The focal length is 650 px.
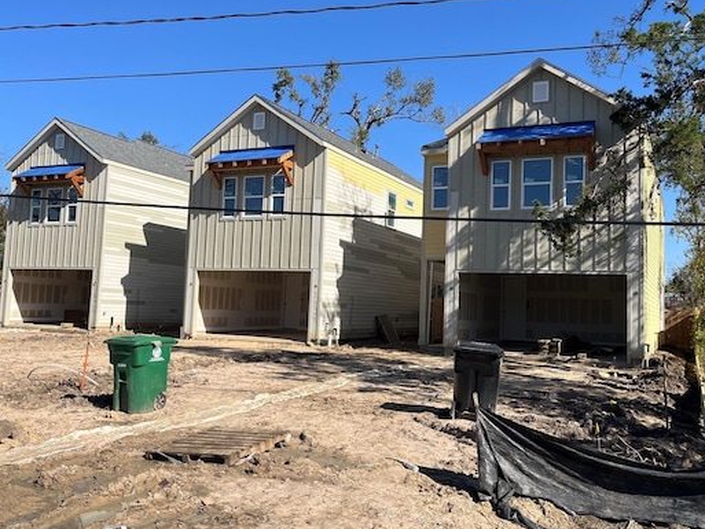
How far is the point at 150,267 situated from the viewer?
27.7m

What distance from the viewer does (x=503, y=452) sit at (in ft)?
21.2

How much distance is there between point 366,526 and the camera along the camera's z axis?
548cm

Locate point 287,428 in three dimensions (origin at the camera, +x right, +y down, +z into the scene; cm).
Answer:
(-89, 227, 912)

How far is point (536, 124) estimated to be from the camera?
18.9 metres

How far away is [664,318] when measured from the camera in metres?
31.2

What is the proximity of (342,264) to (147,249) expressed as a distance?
964cm

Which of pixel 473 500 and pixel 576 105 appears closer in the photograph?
pixel 473 500

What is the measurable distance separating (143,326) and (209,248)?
5730 millimetres

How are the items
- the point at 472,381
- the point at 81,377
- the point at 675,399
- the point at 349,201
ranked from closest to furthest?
the point at 472,381, the point at 81,377, the point at 675,399, the point at 349,201

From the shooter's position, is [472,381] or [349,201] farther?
[349,201]

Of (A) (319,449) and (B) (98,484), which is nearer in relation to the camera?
(B) (98,484)

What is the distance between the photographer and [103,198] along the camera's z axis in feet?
83.5

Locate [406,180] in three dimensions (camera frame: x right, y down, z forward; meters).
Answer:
(2.36, -3.68, 28.48)

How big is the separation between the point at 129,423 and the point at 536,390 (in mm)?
7939

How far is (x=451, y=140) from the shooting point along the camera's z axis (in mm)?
20224

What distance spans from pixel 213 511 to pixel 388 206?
69.3ft

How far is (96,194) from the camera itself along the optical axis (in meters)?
25.3

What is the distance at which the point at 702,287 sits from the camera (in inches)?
818

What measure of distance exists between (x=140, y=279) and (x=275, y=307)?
567cm

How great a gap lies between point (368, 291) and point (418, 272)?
16.6ft

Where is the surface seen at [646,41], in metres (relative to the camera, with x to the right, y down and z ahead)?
(6.22, -4.71, 13.52)

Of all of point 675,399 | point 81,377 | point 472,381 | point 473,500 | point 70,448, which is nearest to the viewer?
point 473,500
